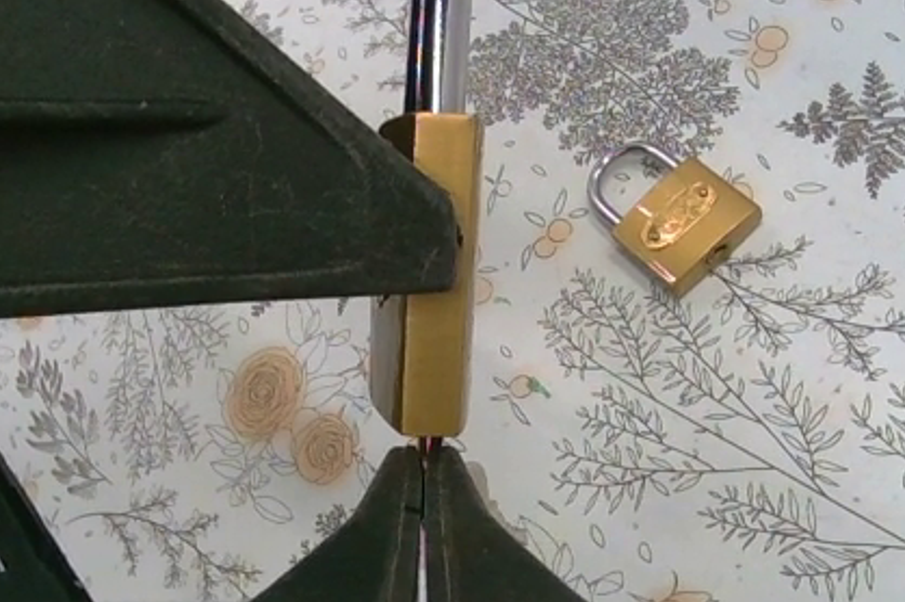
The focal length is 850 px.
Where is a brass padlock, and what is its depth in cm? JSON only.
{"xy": [421, 334], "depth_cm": 11.8}
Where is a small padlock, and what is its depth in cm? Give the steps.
Position in the image: (689, 217)
Opposite edges: (627, 251), (702, 164)
Size in pixels = √((702 − 627)² + (251 − 164)²) = 115 px
Actual size ≈ 3.6 cm
Depth = focal length × actual size ÷ size in pixels = 850 × 3.6 ÷ 115 = 26.6 cm
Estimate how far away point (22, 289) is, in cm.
10.0
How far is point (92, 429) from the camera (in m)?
0.387
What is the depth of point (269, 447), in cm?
33.3
